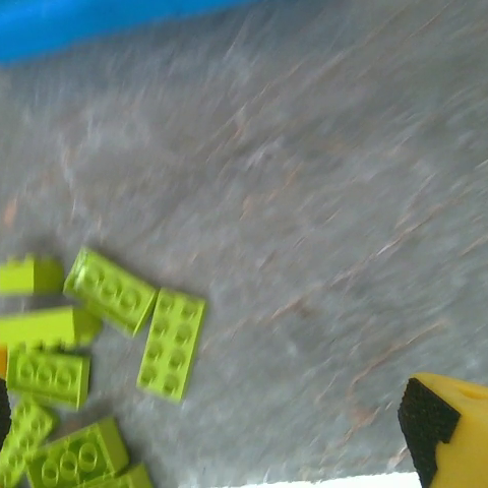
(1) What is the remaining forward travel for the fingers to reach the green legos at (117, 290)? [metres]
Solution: 0.154 m
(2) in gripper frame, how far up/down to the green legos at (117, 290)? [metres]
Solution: 0.072 m down
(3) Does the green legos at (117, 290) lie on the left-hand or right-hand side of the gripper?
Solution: Left
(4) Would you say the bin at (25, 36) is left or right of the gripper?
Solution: Left
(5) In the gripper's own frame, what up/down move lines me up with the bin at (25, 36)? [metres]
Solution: 0.081 m up
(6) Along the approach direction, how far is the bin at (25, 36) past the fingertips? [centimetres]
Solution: 24.4 cm
